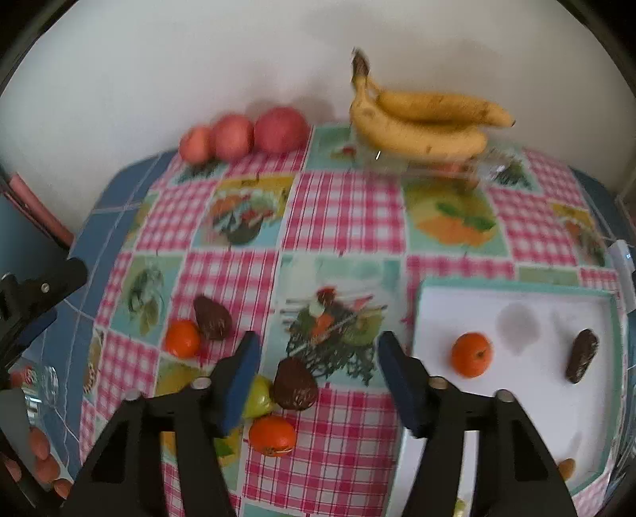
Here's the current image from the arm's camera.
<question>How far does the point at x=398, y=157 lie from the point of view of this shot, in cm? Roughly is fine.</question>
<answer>22 cm</answer>
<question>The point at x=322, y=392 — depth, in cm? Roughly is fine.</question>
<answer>18 cm</answer>
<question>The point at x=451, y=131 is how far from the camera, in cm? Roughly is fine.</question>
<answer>21 cm</answer>
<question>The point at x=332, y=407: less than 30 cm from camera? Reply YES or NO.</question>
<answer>YES</answer>
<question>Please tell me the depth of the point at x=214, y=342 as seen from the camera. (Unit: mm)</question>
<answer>216 mm</answer>
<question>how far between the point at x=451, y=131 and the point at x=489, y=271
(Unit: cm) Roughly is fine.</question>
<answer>16 cm</answer>
